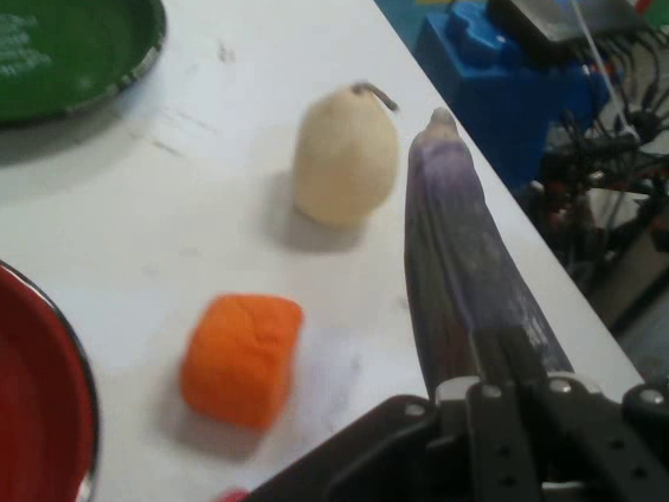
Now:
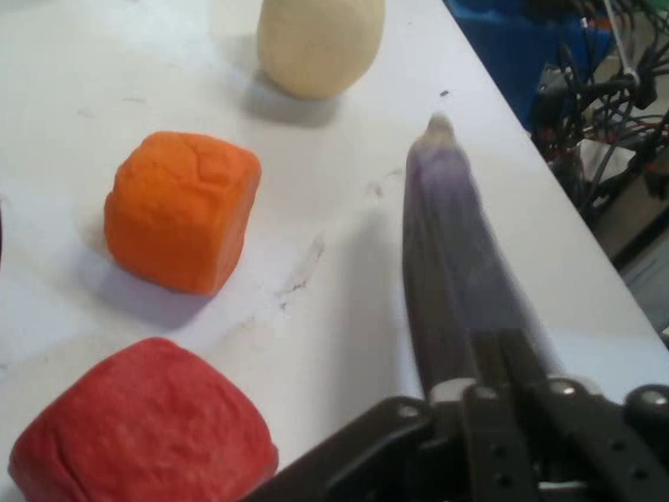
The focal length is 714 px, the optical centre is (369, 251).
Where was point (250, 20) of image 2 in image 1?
[279, 156]
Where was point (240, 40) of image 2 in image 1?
[274, 179]
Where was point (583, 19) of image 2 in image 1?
[583, 66]
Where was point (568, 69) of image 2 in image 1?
[572, 129]
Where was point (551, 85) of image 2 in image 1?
[557, 144]
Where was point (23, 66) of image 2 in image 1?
[94, 234]
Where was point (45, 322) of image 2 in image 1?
[138, 468]
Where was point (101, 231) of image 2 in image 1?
[175, 383]
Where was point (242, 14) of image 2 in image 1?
[271, 151]
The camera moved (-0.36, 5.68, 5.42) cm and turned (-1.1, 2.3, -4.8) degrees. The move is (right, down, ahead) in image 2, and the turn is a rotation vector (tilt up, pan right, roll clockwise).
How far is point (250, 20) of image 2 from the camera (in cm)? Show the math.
In image 1: (279, 156)
Lens distortion: small
Without the rotation = (279, 156) rotated by (1.1, -2.3, 4.8) degrees = (258, 133)
Shift in y = 133 - 20 = 113 px
Pixels from centre = 133 - 251 = -118 px
Depth = (focal length * move down - pixels from centre * move ahead) / shift = (714 * 5.68 - (-118) * 5.42) / 113 = (4055.52 - (-639.56)) / 113 = 4695.08 / 113 = 41.5 cm
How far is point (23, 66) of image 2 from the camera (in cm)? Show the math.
In image 1: (94, 234)
Lens distortion: small
Without the rotation = (94, 234) rotated by (1.1, -2.3, 4.8) degrees = (63, 195)
Shift in y = 195 - 66 = 129 px
Pixels from centre = 195 - 251 = -56 px
Depth = (focal length * move down - pixels from centre * move ahead) / shift = (714 * 5.68 - (-56) * 5.42) / 129 = (4055.52 - (-303.52)) / 129 = 4359.04 / 129 = 33.8 cm
